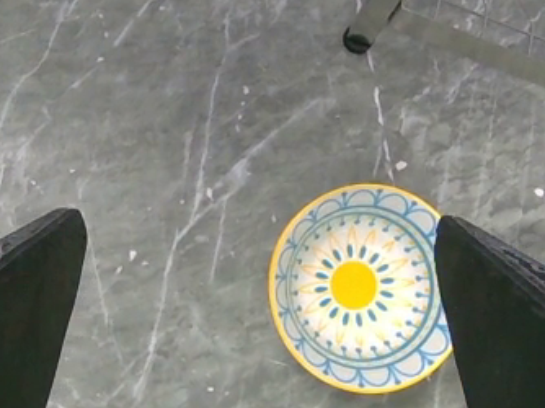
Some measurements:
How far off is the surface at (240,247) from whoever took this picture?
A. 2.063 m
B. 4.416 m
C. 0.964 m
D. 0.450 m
D
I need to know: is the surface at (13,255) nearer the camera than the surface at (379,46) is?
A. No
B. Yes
B
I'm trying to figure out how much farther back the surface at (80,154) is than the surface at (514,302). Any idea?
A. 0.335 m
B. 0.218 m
A
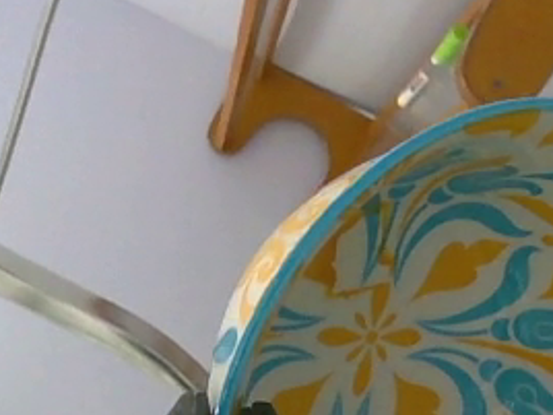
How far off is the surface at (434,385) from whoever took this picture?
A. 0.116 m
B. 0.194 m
B
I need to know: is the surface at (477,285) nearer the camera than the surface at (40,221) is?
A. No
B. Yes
B
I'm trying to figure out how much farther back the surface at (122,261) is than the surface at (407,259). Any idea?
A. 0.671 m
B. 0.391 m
A
